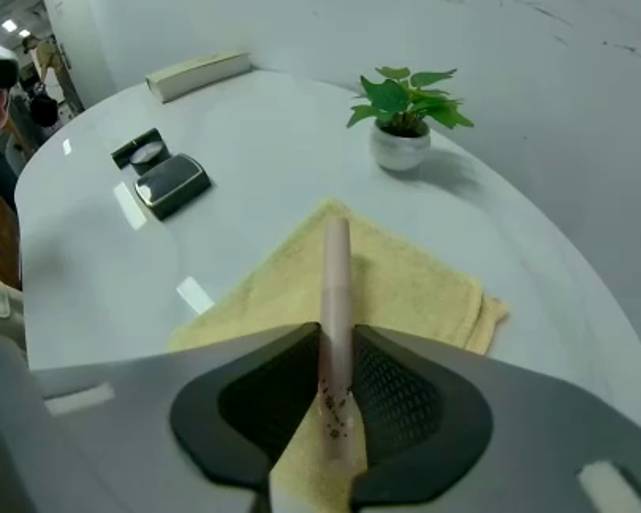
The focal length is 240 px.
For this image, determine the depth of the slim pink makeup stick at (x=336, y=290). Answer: ~130 millimeters.
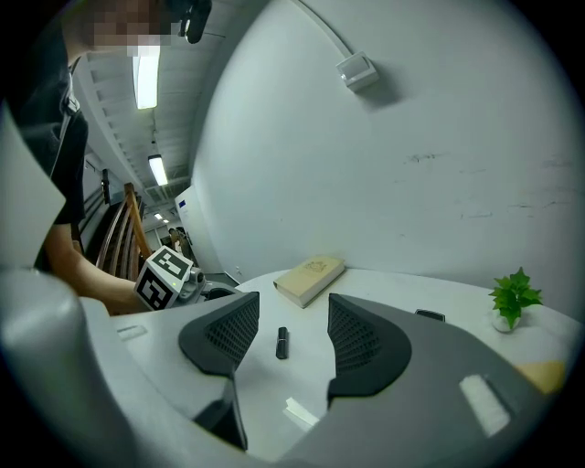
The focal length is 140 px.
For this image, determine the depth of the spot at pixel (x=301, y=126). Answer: ~426 millimeters.
